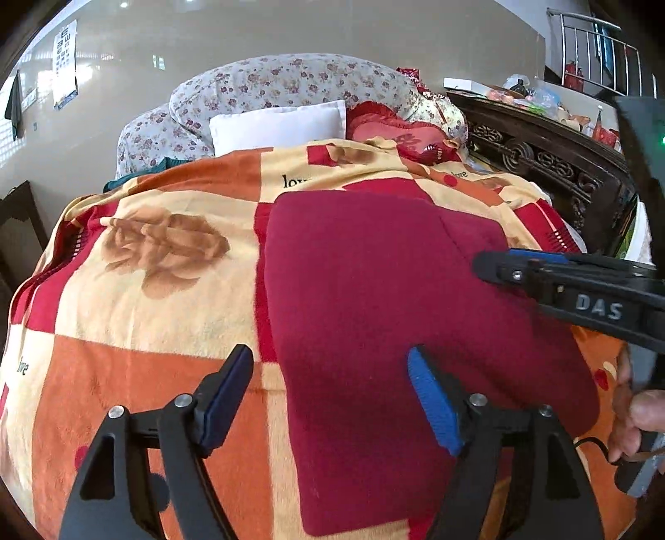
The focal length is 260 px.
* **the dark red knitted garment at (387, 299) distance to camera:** 14 centimeters
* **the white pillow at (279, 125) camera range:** 60 centimeters
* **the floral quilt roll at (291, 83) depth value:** 63 centimeters
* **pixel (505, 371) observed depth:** 11 centimeters
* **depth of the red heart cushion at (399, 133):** 69 centimeters
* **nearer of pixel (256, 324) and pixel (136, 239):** pixel (256, 324)
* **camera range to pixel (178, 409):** 6 centimeters
